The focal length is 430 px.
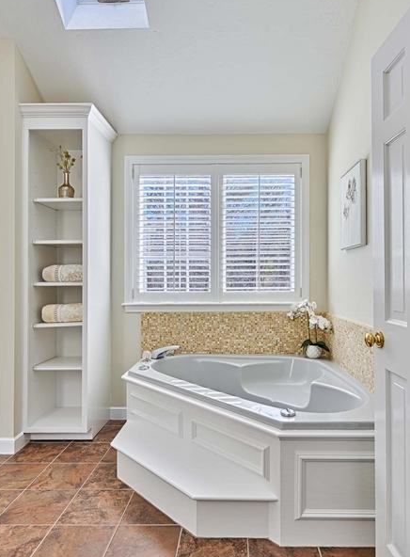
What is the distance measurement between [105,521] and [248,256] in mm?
2166

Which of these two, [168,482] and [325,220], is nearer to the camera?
[168,482]

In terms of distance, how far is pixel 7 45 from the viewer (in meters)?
2.85

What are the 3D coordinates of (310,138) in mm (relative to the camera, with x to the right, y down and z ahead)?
(868, -1148, 3490)

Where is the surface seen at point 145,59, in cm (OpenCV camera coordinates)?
(-41, -152, 292)

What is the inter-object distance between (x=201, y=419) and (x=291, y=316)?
1347mm

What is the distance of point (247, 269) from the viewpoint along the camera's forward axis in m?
3.53

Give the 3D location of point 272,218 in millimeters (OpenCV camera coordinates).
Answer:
(555, -495, 3518)

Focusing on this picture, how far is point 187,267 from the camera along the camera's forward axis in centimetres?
354

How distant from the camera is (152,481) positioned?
220cm

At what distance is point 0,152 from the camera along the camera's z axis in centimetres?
290

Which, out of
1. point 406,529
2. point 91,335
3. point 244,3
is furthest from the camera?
point 91,335

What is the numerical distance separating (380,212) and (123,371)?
2.56m

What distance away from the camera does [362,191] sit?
8.11 ft

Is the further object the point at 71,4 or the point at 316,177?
the point at 316,177

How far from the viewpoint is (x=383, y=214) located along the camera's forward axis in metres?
1.61

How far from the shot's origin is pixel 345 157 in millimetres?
2910

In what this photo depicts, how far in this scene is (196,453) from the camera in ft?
7.23

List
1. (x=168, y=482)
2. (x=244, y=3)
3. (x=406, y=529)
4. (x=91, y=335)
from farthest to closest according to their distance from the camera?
(x=91, y=335) > (x=244, y=3) > (x=168, y=482) > (x=406, y=529)

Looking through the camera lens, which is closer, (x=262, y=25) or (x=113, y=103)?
(x=262, y=25)

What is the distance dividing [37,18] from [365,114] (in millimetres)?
2164

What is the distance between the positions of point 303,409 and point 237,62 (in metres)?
2.41

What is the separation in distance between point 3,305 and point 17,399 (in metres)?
0.66
